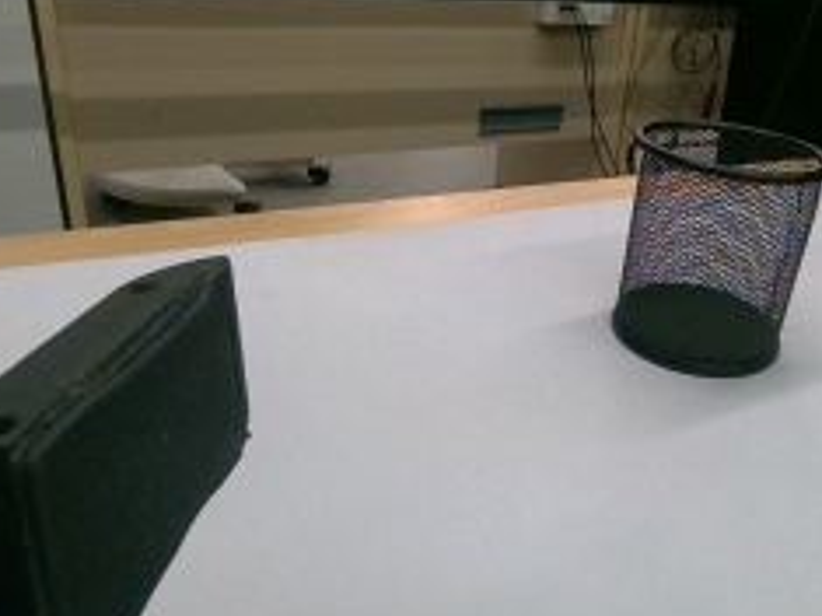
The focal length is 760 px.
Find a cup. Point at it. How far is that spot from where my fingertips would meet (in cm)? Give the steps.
Where the fingertips would meet: pixel (583, 288), depth ≈ 11.4 cm
Cup: pixel (732, 176), depth ≈ 30.7 cm
Forward = object depth - fingertip depth = 30.7 - 11.4 = 19.3 cm
Right of the fingertips ≈ 7.7 cm
Down from the fingertips ≈ -3.2 cm
Total distance = sqrt(forward^2 + right^2 + down^2) = sqrt(19.3^2 + 7.7^2 + (-3.2)^2) = 21.0 cm
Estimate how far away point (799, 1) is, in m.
1.422
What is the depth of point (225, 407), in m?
0.087
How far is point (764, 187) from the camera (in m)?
0.311
